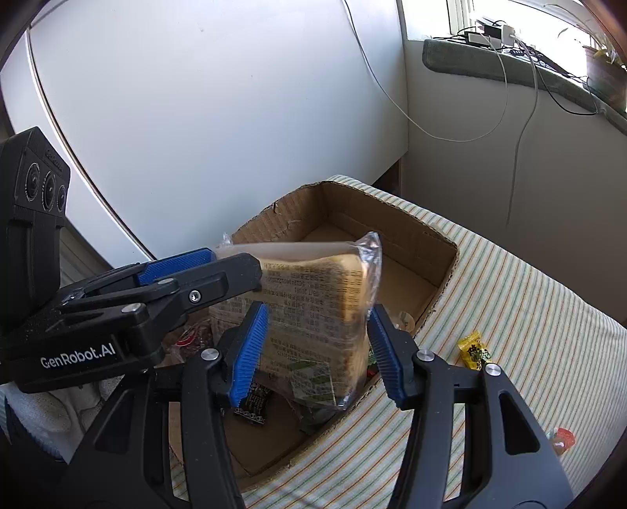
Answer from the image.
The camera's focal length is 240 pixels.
Can you tell me whether pixel (251, 74) or pixel (391, 370) is closer to the camera?
a. pixel (251, 74)
b. pixel (391, 370)
b. pixel (391, 370)
what is distance between pixel (517, 275) and pixel (228, 125)
a. 14.3 in
b. 9.6 in
a. 14.3 in
Pixel (517, 275): how much farther than pixel (213, 300)?
a. 2.2 in
b. 3.7 in
b. 3.7 in
How far does pixel (417, 202) sit from pixel (266, 210)?
a. 43.7 in
b. 23.3 in
b. 23.3 in
